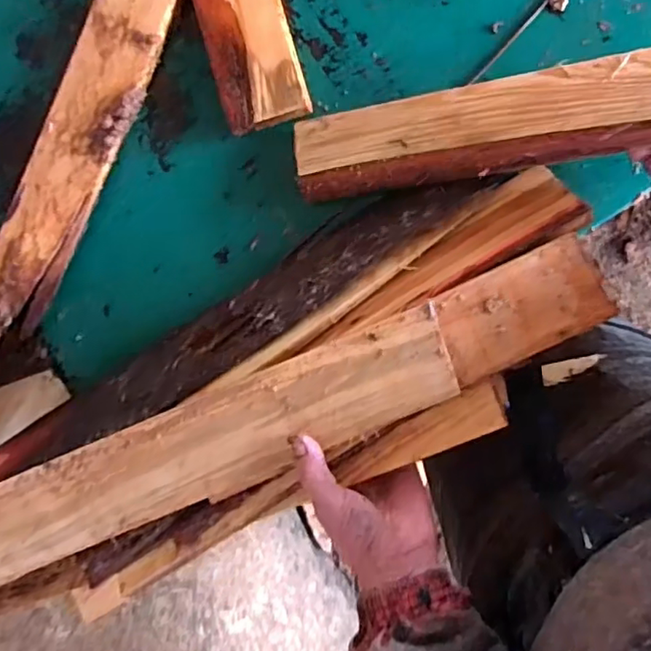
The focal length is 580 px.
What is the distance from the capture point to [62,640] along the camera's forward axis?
0.752 metres

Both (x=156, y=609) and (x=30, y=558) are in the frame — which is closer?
(x=30, y=558)

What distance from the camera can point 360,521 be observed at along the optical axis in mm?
456

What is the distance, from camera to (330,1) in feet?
1.610

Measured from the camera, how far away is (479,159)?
0.427 metres

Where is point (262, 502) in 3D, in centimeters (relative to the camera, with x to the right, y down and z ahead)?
(-4.1, 12.8, 50.0)

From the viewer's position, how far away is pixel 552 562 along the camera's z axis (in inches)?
18.05

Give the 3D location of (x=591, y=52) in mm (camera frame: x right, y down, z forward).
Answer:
(235, -243, 444)

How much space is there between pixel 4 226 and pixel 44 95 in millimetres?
126

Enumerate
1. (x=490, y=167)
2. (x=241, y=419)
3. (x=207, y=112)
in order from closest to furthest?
(x=490, y=167)
(x=241, y=419)
(x=207, y=112)

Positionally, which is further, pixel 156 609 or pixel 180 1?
pixel 156 609

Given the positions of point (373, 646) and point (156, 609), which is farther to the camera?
point (156, 609)

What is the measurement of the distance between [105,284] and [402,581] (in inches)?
13.86

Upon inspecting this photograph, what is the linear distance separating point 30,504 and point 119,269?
0.630 ft

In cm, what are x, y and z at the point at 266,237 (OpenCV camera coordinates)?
(-4.8, -8.7, 53.1)

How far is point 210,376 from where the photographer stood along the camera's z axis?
504 mm

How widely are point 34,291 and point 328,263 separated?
0.890 ft

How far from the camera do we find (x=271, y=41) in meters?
0.488

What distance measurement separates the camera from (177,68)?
0.532 meters

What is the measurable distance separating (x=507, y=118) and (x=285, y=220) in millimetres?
217

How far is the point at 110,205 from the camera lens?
1.818 feet

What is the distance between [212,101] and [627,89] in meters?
0.364

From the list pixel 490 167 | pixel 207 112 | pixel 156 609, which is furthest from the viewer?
pixel 156 609
